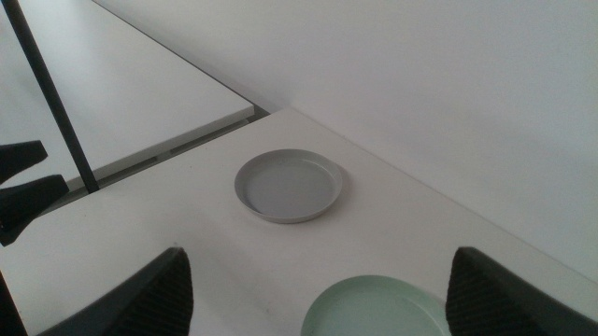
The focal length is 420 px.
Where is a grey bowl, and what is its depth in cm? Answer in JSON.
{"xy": [287, 186], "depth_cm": 73.4}
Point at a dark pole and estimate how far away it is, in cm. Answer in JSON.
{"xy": [51, 98], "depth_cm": 60.7}
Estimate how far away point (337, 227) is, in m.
0.659
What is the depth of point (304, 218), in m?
0.661
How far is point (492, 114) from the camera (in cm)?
58.6
